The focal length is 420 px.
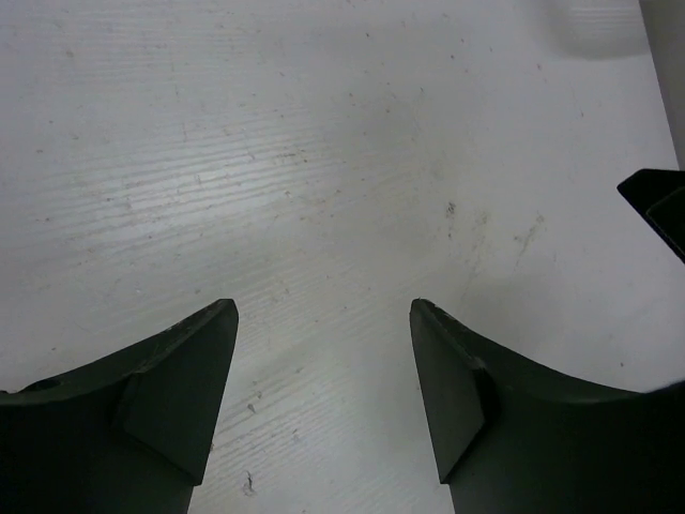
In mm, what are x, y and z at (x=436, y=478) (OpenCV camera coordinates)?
(62, 132, 254)

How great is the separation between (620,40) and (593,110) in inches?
4.24

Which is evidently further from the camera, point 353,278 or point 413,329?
point 353,278

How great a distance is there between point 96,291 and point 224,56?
0.415 ft

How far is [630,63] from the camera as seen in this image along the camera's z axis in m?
0.431

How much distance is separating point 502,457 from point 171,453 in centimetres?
7.2

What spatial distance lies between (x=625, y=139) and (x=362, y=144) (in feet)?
1.067

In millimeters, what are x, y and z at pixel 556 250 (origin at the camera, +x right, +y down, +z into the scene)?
(179, -10, 335)

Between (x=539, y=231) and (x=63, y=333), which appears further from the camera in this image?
(x=539, y=231)

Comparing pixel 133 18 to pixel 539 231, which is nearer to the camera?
pixel 133 18

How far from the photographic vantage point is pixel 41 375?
0.515 ft

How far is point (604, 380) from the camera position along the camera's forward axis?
1.172 ft

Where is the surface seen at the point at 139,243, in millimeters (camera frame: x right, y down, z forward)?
(-84, -8, 179)

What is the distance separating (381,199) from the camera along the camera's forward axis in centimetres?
24.8

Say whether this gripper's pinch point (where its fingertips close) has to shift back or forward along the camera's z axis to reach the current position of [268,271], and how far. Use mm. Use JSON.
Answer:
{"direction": "forward", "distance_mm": 58}

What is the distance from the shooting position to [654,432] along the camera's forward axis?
0.136ft

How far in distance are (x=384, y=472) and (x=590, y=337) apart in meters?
0.229

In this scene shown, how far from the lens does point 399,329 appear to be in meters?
0.248

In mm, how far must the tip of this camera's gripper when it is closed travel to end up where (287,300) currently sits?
65

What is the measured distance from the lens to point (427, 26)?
0.280m

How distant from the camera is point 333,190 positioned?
23.1 centimetres

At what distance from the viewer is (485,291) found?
0.945 feet

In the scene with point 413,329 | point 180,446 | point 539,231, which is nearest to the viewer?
point 180,446

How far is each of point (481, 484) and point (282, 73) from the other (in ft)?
0.682

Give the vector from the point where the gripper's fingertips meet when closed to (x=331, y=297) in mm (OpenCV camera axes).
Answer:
(3, 2, 76)

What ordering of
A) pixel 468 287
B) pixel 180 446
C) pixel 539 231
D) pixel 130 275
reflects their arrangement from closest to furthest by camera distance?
1. pixel 180 446
2. pixel 130 275
3. pixel 468 287
4. pixel 539 231

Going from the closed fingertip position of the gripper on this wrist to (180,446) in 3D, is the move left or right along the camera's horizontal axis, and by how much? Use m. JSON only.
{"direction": "left", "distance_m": 0.033}
